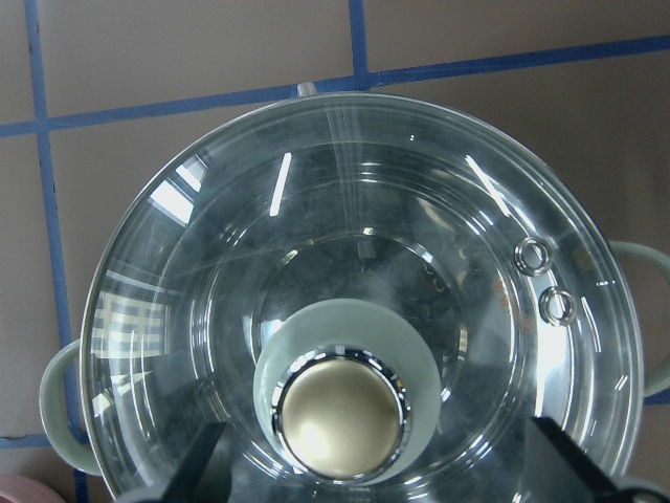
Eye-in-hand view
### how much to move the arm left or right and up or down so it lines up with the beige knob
left 1.1 centimetres, then up 1.1 centimetres

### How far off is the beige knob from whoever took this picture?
~15.0 centimetres

